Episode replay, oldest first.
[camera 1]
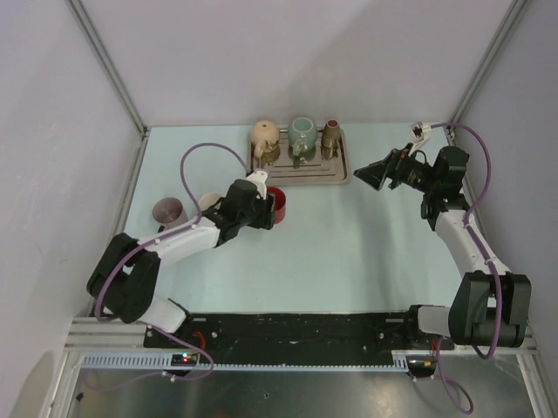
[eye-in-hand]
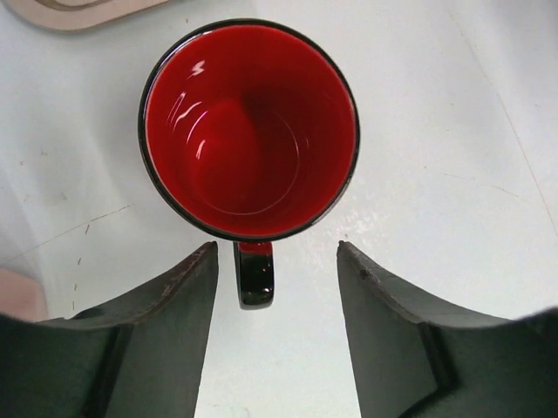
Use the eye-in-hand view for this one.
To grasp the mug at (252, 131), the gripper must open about 3 inches.
